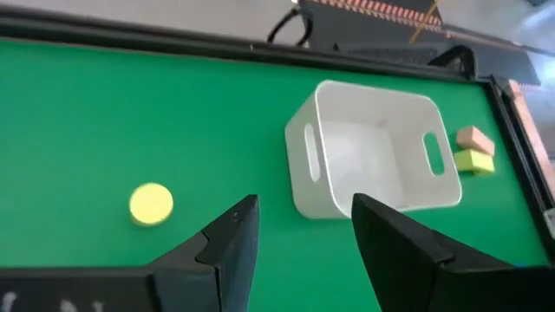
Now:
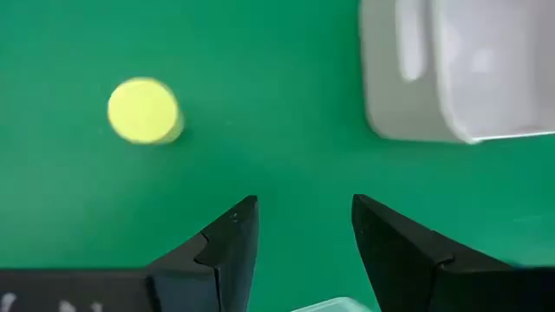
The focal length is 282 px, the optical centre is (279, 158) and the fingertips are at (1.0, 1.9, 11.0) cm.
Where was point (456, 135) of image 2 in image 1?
[341, 213]
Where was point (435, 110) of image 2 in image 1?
[329, 199]
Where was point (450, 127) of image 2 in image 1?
[338, 209]
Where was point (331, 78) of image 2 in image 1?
[269, 178]
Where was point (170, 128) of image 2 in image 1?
[166, 213]
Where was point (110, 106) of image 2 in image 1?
[132, 197]
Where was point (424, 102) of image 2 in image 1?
[322, 194]
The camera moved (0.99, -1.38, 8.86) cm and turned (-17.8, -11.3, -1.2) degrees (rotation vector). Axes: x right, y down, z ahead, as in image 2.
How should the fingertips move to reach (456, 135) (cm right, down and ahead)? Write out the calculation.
Match in image 1: (341, 213)
Lens distortion: small
With the camera's turn undone = (341, 213) rotated by (17.8, 11.3, 1.2) degrees = (402, 127)
Disparity in x = 402 - 456 = -54 px
Pixels from centre = 402 - 279 = 123 px
Depth = (focal length · move right - pixels from centre · move ahead) / disparity = (282 · 0.99 - 123 · 8.86) / (-54) = (279.18 - 1089.78) / (-54) = -810.6 / (-54) = 15.0 cm
Right of the camera = (x - centre x) · depth / focal length = (456 - 279) · 15.0 / 282 = 9.4 cm
Down from the camera = (y - centre y) · depth / focal length = (135 - 158) · 15.0 / 282 = -1.2 cm
Offset = (right, down, depth) - fingertips = (9.4, -1.2, 15.0) - (1.0, 1.9, 11.0) = (8.4, -3.1, 4.0) cm
Is that point where the fingertips would close? no
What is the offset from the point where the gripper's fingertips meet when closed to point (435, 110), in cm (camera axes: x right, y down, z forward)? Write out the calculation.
Match in image 1: (329, 199)
Lens distortion: small
With the camera's turn undone = (329, 199) rotated by (17.8, 11.3, 1.2) degrees = (390, 112)
Disparity in x = 390 - 435 = -45 px
Pixels from centre = 390 - 279 = 111 px
Depth = (focal length · move right - pixels from centre · move ahead) / disparity = (282 · 0.99 - 111 · 8.86) / (-45) = (279.18 - 983.46) / (-45) = -704.28 / (-45) = 15.7 cm
Right of the camera = (x - centre x) · depth / focal length = (435 - 279) · 15.7 / 282 = 8.7 cm
Down from the camera = (y - centre y) · depth / focal length = (110 - 158) · 15.7 / 282 = -2.7 cm
Offset = (right, down, depth) - fingertips = (8.7, -2.7, 15.7) - (1.0, 1.9, 11.0) = (7.7, -4.6, 4.7) cm
Is that point where the fingertips would close? no
